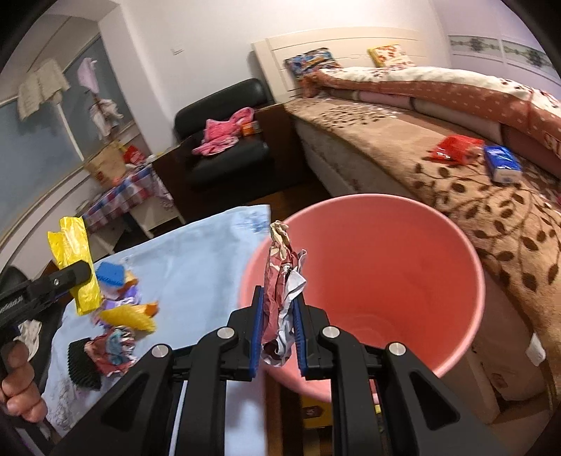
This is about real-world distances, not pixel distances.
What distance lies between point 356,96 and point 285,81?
2.982 ft

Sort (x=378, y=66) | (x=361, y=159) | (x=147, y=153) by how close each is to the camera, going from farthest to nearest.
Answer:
(x=147, y=153), (x=378, y=66), (x=361, y=159)

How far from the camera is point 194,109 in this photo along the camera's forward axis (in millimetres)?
1441

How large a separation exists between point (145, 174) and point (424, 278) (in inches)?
60.42

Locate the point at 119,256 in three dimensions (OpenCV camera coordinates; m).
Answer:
(-0.367, 0.042, 0.398)

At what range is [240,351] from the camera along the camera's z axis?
0.072 meters

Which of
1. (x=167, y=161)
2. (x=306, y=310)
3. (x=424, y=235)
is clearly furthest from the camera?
(x=167, y=161)

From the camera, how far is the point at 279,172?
1296mm

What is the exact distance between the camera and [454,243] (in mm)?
160

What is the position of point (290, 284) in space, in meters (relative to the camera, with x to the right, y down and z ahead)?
(0.006, 0.024, 0.111)

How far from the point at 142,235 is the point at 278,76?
5.908 feet

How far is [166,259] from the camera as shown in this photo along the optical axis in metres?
0.344

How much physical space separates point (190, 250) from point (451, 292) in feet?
1.199

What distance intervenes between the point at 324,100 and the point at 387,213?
3.508ft

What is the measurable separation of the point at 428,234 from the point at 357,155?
0.386 metres

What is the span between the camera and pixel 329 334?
0.076 m

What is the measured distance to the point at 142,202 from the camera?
52.49 inches

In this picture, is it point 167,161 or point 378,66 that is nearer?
point 167,161

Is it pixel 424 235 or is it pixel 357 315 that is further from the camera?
pixel 357 315

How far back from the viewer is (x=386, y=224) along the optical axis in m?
0.241

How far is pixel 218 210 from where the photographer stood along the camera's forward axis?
1.413 m

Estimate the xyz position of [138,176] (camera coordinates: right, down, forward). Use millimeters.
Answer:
(-955, -417, 1202)

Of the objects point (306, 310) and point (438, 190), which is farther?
point (438, 190)
